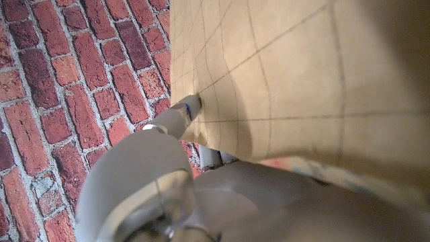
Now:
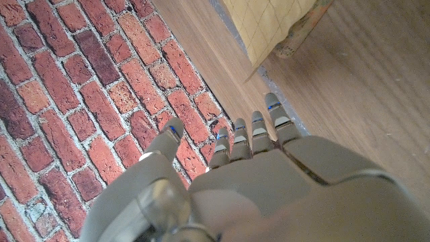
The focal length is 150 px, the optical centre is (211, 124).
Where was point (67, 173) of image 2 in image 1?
[82, 150]
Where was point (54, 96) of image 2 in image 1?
[85, 72]
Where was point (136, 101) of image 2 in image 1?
[164, 89]
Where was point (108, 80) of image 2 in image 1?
[140, 65]
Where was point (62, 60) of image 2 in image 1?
[100, 42]
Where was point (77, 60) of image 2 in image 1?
[115, 44]
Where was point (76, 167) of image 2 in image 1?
[93, 145]
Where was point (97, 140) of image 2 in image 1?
[119, 120]
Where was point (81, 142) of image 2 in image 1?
[103, 121]
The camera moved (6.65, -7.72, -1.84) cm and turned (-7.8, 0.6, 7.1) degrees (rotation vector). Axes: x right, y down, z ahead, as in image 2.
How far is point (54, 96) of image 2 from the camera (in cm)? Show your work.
Same point in image 1: (85, 72)
Lens distortion: small, but non-square pixels can throw off triangulation
Depth by eye ~ 43.9 cm
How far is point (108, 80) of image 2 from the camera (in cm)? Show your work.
Same point in image 1: (140, 65)
Lens distortion: small, but non-square pixels can throw off triangulation
Depth by eye ~ 46.1 cm
